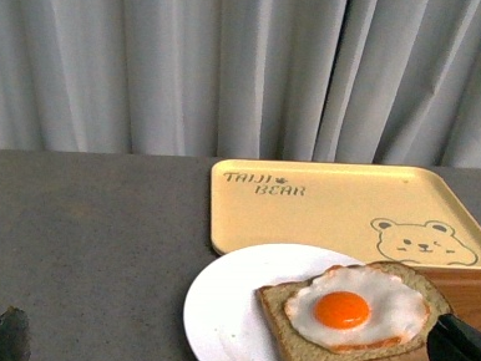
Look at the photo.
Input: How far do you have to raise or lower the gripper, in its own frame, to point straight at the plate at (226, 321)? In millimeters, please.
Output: 215 mm down
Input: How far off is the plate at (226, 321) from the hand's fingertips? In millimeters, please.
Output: about 329 mm
